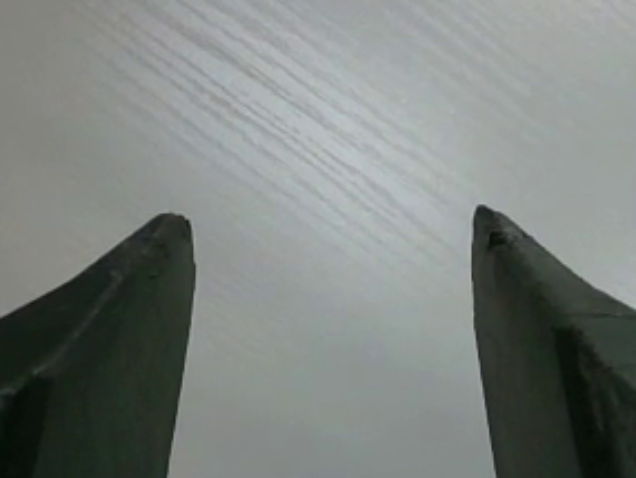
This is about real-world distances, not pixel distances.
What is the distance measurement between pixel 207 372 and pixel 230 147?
8.5 cm

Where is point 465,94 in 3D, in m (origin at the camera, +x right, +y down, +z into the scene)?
(0.039, -0.038, 0.227)

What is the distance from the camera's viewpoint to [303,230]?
0.25m

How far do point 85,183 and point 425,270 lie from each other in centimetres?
10.2

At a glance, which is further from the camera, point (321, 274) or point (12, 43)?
point (321, 274)

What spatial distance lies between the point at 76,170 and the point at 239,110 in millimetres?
50

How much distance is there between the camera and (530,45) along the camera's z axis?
0.717 feet

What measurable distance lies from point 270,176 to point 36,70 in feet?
0.23

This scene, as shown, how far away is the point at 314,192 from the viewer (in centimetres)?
24.6

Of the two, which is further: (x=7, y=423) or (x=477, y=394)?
(x=477, y=394)

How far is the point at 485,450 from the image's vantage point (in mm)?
309

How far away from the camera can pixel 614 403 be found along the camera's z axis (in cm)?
7.5

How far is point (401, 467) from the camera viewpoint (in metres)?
0.31

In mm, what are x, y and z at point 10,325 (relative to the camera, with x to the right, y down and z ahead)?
(-34, 9, 97)

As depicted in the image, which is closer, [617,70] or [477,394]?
[617,70]

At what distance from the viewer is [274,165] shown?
240 mm

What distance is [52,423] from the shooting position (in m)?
0.08

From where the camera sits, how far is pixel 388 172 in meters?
0.24

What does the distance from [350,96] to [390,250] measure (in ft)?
0.17

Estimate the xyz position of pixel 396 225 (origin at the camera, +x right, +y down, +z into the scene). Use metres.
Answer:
(0.023, -0.004, 0.252)

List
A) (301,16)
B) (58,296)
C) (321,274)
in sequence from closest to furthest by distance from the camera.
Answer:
1. (58,296)
2. (301,16)
3. (321,274)

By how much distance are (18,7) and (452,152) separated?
0.393 ft

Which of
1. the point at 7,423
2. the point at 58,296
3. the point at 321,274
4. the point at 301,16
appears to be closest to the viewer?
the point at 7,423
